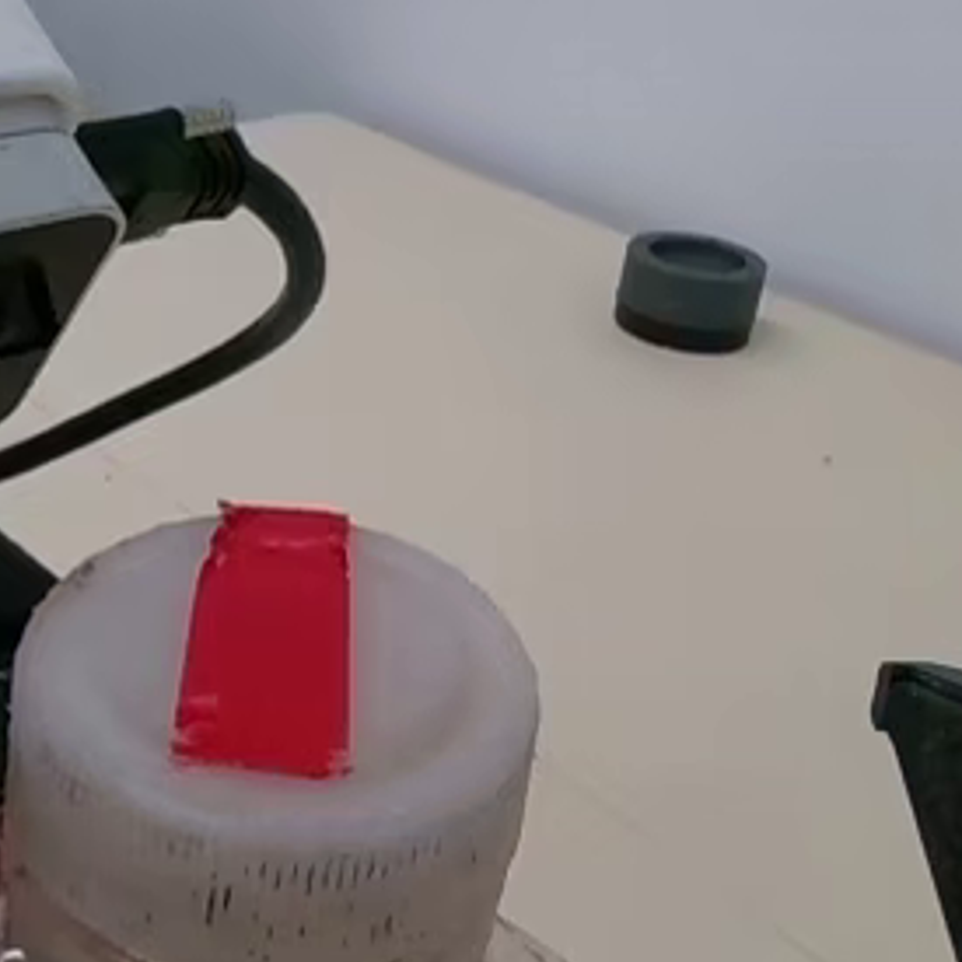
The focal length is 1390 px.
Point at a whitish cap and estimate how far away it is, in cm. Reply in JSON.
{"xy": [267, 883], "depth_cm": 9.6}
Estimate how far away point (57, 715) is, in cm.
10.2
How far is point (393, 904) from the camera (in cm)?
10.0
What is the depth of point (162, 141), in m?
0.159
